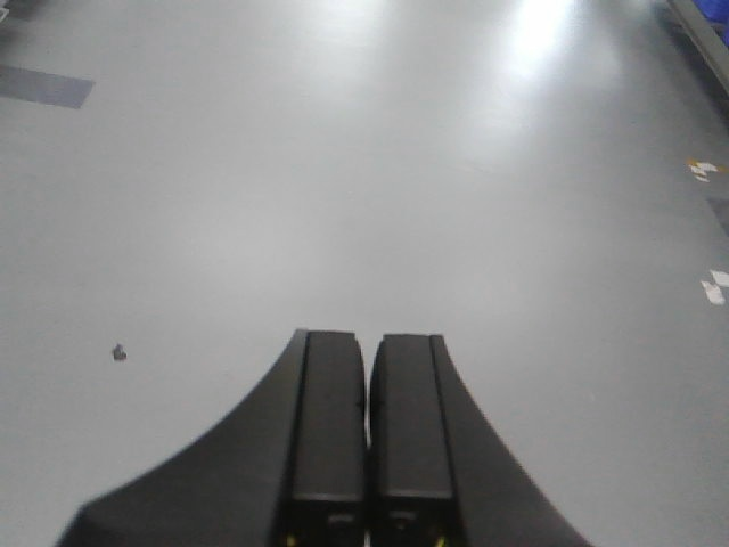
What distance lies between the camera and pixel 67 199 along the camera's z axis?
1359 mm

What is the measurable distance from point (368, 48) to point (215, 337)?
1322 mm

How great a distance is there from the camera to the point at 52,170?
138.5 centimetres

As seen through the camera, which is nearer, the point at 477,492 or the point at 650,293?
the point at 477,492

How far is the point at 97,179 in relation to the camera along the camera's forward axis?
133.4cm

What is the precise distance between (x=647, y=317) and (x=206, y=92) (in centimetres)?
140.9

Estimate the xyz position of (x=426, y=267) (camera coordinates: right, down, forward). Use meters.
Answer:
(0.191, 0.044, 1.432)

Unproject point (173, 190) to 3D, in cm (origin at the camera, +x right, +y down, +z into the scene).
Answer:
(-44.5, -14.8, 141.7)

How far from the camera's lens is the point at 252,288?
127.4 centimetres

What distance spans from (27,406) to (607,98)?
2100 mm

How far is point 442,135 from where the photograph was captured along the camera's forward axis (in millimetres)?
1769

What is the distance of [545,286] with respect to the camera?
1451 millimetres

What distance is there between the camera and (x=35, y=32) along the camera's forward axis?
1916 millimetres

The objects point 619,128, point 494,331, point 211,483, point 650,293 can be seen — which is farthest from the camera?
point 619,128

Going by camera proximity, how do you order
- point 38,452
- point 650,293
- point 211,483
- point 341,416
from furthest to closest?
point 650,293 → point 38,452 → point 341,416 → point 211,483

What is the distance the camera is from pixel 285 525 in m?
0.078

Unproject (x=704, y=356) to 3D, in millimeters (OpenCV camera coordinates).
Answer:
(893, 268, 1440)

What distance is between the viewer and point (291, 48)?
193.4 cm

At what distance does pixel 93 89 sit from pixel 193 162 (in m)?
0.460

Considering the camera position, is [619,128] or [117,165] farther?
[619,128]

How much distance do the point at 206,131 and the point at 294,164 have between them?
0.274 meters

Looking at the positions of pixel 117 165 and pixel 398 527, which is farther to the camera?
pixel 117 165

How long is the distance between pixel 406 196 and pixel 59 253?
892 mm
